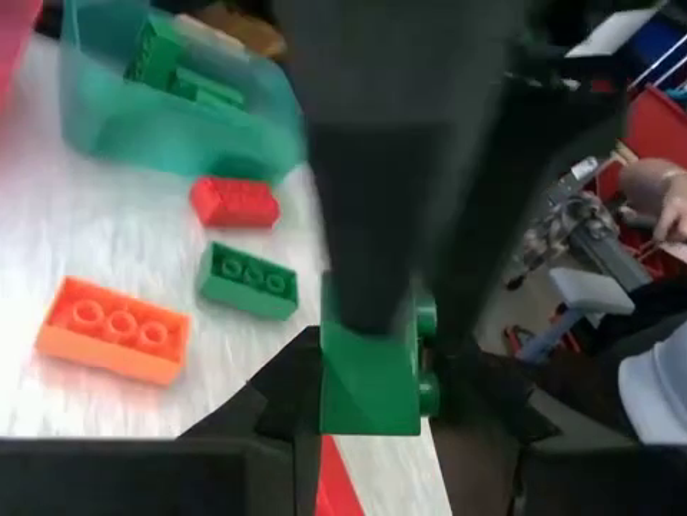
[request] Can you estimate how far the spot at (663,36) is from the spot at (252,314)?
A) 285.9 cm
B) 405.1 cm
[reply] A)
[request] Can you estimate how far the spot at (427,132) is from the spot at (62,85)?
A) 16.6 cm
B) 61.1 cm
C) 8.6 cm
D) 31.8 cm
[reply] D)
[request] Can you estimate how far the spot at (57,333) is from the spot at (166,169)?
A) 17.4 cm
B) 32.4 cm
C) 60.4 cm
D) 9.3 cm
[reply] A)
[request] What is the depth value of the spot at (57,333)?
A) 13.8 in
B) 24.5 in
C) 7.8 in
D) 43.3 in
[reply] C)
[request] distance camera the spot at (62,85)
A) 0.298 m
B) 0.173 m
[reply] A)
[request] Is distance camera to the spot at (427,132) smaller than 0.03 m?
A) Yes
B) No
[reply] B)
